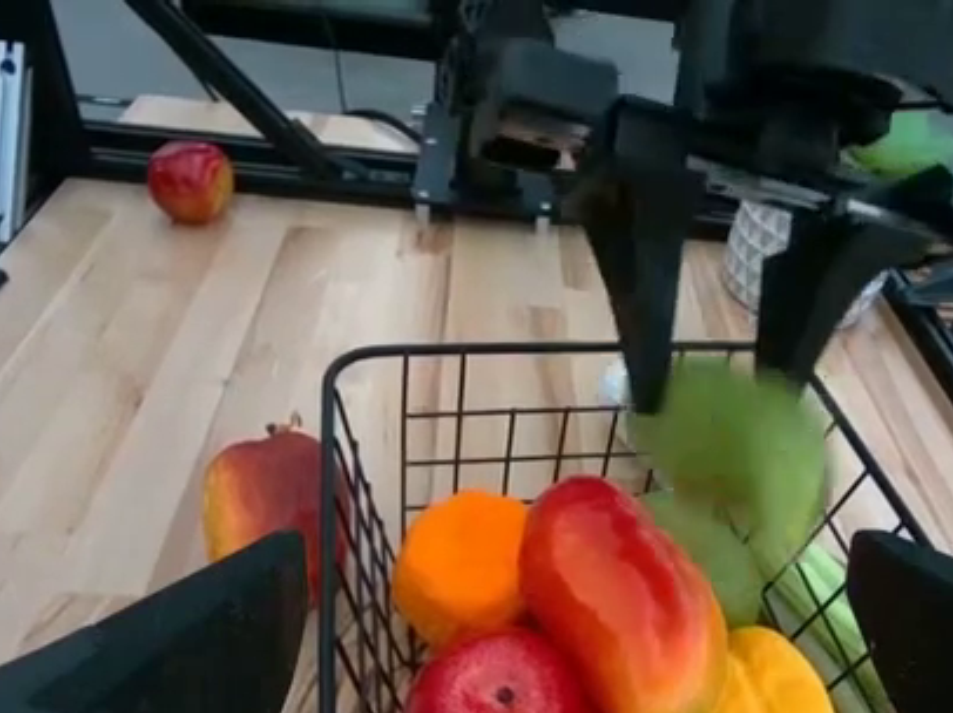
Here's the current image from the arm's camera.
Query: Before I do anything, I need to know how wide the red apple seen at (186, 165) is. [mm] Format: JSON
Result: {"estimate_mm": 62}
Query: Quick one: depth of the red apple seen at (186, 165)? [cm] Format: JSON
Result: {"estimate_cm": 58.6}
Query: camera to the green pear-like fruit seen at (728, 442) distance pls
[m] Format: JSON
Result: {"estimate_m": 0.249}
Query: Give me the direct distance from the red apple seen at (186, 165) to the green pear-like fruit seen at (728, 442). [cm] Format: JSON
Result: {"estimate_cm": 51.3}
